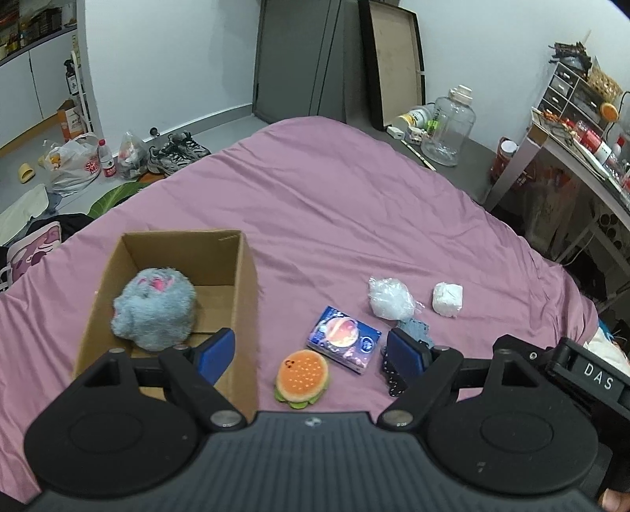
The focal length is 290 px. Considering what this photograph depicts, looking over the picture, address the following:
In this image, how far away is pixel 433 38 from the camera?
759mm

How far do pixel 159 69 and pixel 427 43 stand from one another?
1.141m

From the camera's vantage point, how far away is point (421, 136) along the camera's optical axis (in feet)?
2.423

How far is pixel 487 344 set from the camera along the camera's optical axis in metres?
0.353

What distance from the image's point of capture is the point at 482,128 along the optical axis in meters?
0.850

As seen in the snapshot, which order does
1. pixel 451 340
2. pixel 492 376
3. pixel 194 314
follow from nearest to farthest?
1. pixel 492 376
2. pixel 194 314
3. pixel 451 340

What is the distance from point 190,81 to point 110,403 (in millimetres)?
1555

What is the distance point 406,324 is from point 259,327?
6.89 inches

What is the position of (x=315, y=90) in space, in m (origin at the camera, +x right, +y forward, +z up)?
(0.017, 1.254, 0.838)

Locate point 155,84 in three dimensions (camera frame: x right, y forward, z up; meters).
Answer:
(-0.727, 1.036, 0.828)

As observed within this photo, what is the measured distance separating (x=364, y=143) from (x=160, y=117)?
3.688 ft

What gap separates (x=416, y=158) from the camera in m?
0.695

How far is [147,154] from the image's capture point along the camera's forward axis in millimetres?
1105

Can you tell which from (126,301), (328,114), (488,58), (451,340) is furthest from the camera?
(328,114)

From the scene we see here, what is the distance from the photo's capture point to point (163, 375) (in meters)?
0.084

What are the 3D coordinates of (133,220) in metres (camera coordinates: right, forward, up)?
(-0.290, 0.412, 0.069)

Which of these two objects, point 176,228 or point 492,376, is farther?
point 176,228

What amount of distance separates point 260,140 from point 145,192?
0.265m

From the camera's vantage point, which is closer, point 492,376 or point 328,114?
point 492,376

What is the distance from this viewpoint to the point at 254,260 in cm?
39.3

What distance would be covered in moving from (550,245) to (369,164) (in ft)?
2.249

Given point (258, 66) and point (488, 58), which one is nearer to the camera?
point (488, 58)

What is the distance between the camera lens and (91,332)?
21.8cm
